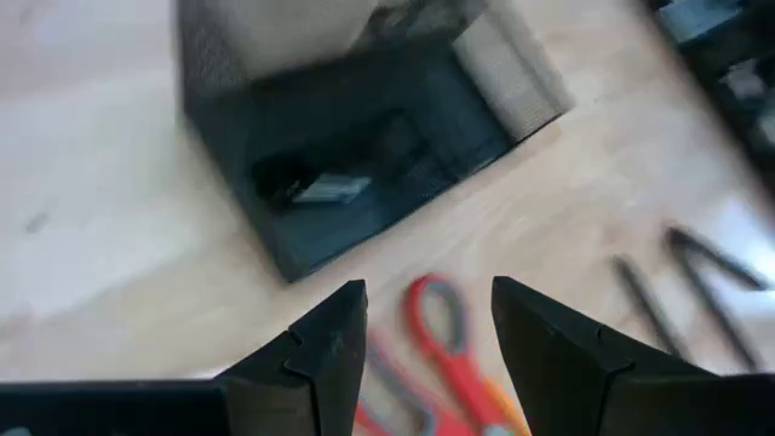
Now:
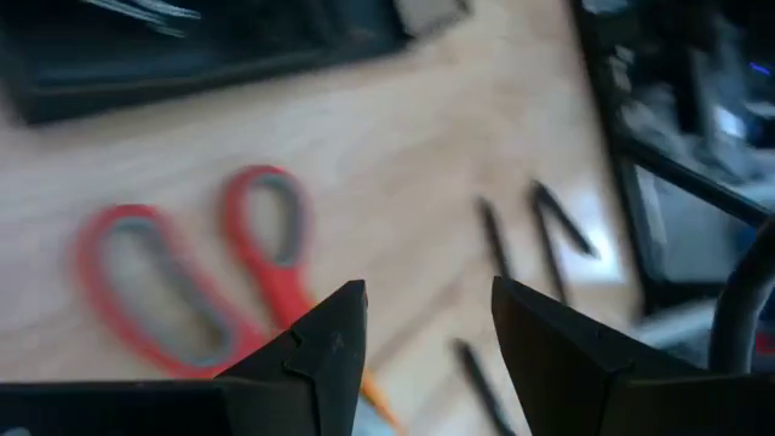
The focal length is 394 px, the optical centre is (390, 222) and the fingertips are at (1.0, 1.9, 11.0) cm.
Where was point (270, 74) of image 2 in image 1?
[418, 205]
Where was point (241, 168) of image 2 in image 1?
[412, 279]
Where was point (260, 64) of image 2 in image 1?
[410, 203]
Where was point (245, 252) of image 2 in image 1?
[428, 347]
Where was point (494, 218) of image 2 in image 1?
[634, 274]
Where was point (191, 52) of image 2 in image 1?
[368, 212]
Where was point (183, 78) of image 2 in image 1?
[368, 233]
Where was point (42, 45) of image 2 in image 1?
[294, 232]
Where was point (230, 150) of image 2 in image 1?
[402, 267]
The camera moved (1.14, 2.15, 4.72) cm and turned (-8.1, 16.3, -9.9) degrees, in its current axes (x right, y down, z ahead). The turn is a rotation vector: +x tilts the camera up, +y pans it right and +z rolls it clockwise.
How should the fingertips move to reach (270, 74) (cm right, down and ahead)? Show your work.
In image 1: (418, 205)
Lens distortion: small
Corrected for the turn = (418, 205) rotated by (8.1, -16.3, 9.9) degrees = (312, 143)
Parallax in y = 143 - 74 = 69 px
Pixels from centre = 143 - 222 = -79 px
Depth = (focal length * move down - pixels from centre * move ahead) / parallax = (394 * 2.15 - (-79) * 4.72) / 69 = (847.1 - (-372.88)) / 69 = 1219.98 / 69 = 17.7 cm
Right of the camera = (x - centre x) * depth / focal length = (270 - 390) * 17.7 / 394 = -5.4 cm
Down from the camera = (y - centre y) * depth / focal length = (74 - 222) * 17.7 / 394 = -6.6 cm
From the fingertips = (right, down, depth) - fingertips = (-5.4, -6.6, 17.7) - (1.0, 1.9, 11.0) = (-6.4, -8.5, 6.7) cm
Between the fingers? no
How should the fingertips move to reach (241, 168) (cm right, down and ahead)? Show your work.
In image 1: (412, 279)
Lens distortion: small
Corrected for the turn = (412, 279) rotated by (8.1, -16.3, 9.9) degrees = (293, 217)
Parallax in x = 293 - 241 = 52 px
Pixels from centre = 293 - 390 = -97 px
Depth = (focal length * move right - pixels from centre * move ahead) / parallax = (394 * 1.14 - (-97) * 4.72) / 52 = (449.16 - (-457.84)) / 52 = 907 / 52 = 17.4 cm
Right of the camera = (x - centre x) * depth / focal length = (241 - 390) * 17.4 / 394 = -6.6 cm
Down from the camera = (y - centre y) * depth / focal length = (168 - 222) * 17.4 / 394 = -2.4 cm
From the fingertips = (right, down, depth) - fingertips = (-6.6, -2.4, 17.4) - (1.0, 1.9, 11.0) = (-7.6, -4.3, 6.4) cm
Between the fingers? no
